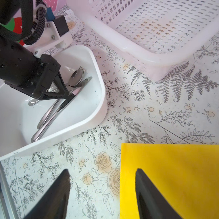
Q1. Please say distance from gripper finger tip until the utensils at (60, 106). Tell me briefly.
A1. roughly 22.2 centimeters

